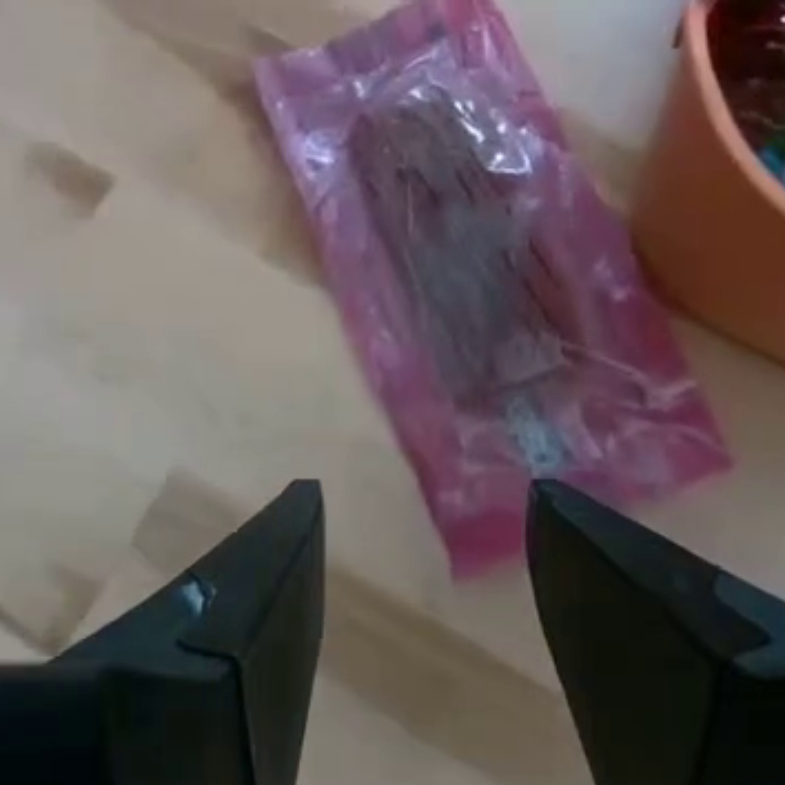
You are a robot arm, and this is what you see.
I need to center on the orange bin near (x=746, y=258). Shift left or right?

right

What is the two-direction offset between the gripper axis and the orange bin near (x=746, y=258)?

0.042 m to the right / 0.038 m up

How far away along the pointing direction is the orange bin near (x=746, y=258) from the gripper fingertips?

0.008 m

